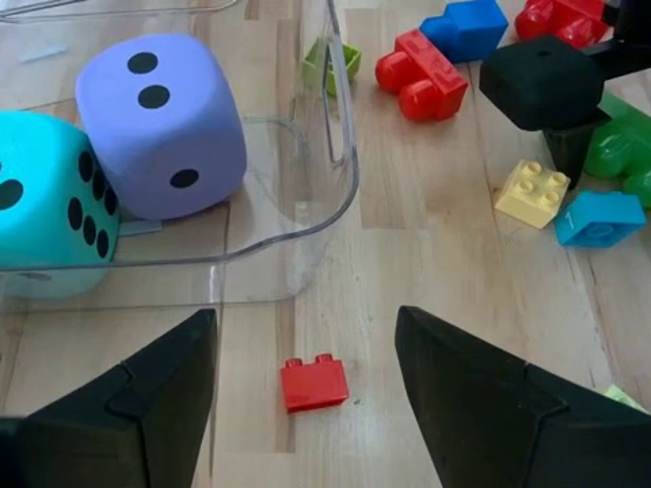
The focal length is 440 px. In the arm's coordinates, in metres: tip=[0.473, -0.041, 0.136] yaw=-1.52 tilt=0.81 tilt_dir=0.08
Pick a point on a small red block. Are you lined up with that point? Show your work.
Small red block: pixel (313, 384)
Going straight down, the gripper lands at: (298, 394)
Error right in the image ≈ 0.008 m
Error up in the image ≈ 0.006 m
Image right, in the arm's axes = (cos(yaw), sin(yaw)) = (cos(-1.52), sin(-1.52)) = (0.051, -0.999)
Image up, in the arm's axes = (-sin(yaw), cos(yaw)) = (0.999, 0.051)
Move = error right * image right + error up * image up = 0.008 * (0.051, -0.999) + 0.006 * (0.999, 0.051) = (0.006, -0.008) m
Goal = tip + move = (0.473, -0.041) + (0.006, -0.008) = (0.479, -0.049) m
Distance to move = sqrt(0.006^2 + (-0.008)^2) = 0.010 m
Lined up (within 0.02 m)? 0.010 < 0.02, so yes
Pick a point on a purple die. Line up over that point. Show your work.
Purple die: pixel (160, 125)
Going straight down, the gripper lands at: (298, 394)
Error right in the image ≈ -0.068 m
Error up in the image ≈ 0.125 m
Image right, in the arm's axes = (cos(yaw), sin(yaw)) = (cos(-1.52), sin(-1.52)) = (0.051, -0.999)
Image up, in the arm's axes = (-sin(yaw), cos(yaw)) = (0.999, 0.051)
Move = error right * image right + error up * image up = -0.068 * (0.051, -0.999) + 0.125 * (0.999, 0.051) = (0.121, 0.074) m
Goal = tip + move = (0.473, -0.041) + (0.121, 0.074) = (0.594, 0.033) m
Distance to move = sqrt(0.121^2 + 0.074^2) = 0.142 m
Lined up before moving (within 0.02 m)? 0.142 >= 0.02, so no
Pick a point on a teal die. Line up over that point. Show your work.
Teal die: pixel (2, 204)
Going straight down, the gripper lands at: (298, 394)
Error right in the image ≈ -0.138 m
Error up in the image ≈ 0.079 m
Image right, in the arm's axes = (cos(yaw), sin(yaw)) = (cos(-1.52), sin(-1.52)) = (0.051, -0.999)
Image up, in the arm's axes = (-sin(yaw), cos(yaw)) = (0.999, 0.051)
Move = error right * image right + error up * image up = -0.138 * (0.051, -0.999) + 0.079 * (0.999, 0.051) = (0.072, 0.142) m
Goal = tip + move = (0.473, -0.041) + (0.072, 0.142) = (0.545, 0.101) m
Distance to move = sqrt(0.072^2 + 0.142^2) = 0.159 m
Lined up before moving (within 0.02 m)? 0.159 >= 0.02, so no
